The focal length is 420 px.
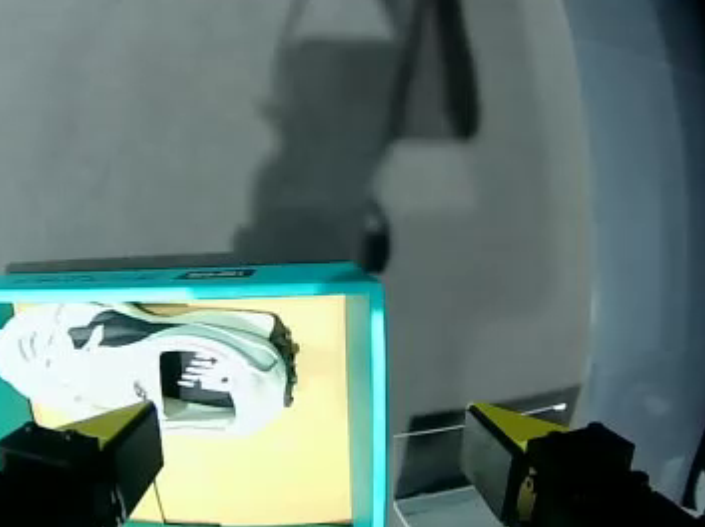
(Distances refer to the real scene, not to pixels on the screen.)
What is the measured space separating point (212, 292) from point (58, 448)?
0.557ft

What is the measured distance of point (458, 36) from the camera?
0.379 m

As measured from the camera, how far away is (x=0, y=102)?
0.321m

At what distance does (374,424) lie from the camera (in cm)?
25.7

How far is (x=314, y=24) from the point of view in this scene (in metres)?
0.361

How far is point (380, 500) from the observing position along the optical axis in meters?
0.261

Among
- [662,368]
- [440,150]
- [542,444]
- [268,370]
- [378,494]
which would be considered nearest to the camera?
[542,444]

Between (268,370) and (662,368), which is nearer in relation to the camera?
(268,370)

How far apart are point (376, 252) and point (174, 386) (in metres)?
0.216

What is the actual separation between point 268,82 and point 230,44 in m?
0.056

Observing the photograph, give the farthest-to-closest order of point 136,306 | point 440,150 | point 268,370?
point 440,150, point 136,306, point 268,370

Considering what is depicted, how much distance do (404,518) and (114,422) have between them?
0.388 meters

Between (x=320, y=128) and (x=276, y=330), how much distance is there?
7.33 inches

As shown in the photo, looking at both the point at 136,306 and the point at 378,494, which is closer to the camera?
the point at 378,494

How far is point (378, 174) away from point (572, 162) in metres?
0.220

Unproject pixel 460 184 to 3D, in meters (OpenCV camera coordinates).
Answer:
(0.104, -0.075, 0.393)

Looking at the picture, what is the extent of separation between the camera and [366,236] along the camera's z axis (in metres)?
0.386

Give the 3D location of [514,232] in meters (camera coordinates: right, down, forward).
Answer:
(0.163, -0.031, 0.405)

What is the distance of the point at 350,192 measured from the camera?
14.98 inches

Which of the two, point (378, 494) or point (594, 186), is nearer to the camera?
point (378, 494)

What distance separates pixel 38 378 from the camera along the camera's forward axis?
283 mm

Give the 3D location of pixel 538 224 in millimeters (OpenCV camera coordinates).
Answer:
(193, -40, 408)

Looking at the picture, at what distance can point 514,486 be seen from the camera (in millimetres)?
81
